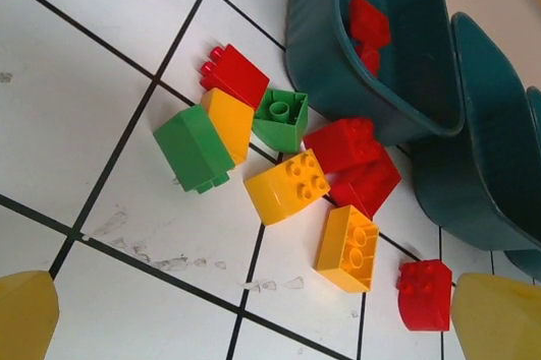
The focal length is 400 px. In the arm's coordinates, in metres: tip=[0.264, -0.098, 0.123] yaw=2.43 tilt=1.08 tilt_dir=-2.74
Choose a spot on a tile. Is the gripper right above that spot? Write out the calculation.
Tile: at (34, 137)
Spot straight below the gripper: (86, 313)
Gap right in the image ≈ -0.037 m
Gap up in the image ≈ 0.074 m
Image right, in the arm's axes = (cos(yaw), sin(yaw)) = (cos(2.43), sin(2.43)) = (-0.757, 0.653)
Image up, in the arm's axes = (-sin(yaw), cos(yaw)) = (-0.653, -0.757)
Move = gap right × image right + gap up × image up = -0.037 × (-0.757, 0.653) + 0.074 × (-0.653, -0.757) = (-0.020, -0.080) m
Target = tip + move = (0.264, -0.098) + (-0.020, -0.080) = (0.244, -0.178) m
Distance to move = √((-0.020)² + (-0.080)²) = 0.082 m
Lined up (within 0.02 m)? 0.082 ≥ 0.02, so no
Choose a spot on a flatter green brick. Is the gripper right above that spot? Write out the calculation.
Flatter green brick: at (197, 156)
Spot straight below the gripper: (86, 313)
Gap right in the image ≈ 0.035 m
Gap up in the image ≈ 0.075 m
Image right, in the arm's axes = (cos(yaw), sin(yaw)) = (cos(2.43), sin(2.43)) = (-0.757, 0.653)
Image up, in the arm's axes = (-sin(yaw), cos(yaw)) = (-0.653, -0.757)
Move = gap right × image right + gap up × image up = 0.035 × (-0.757, 0.653) + 0.075 × (-0.653, -0.757) = (-0.075, -0.034) m
Target = tip + move = (0.264, -0.098) + (-0.075, -0.034) = (0.189, -0.132) m
Distance to move = √((-0.075)² + (-0.034)²) = 0.082 m
Lined up (within 0.02 m)? 0.082 ≥ 0.02, so no
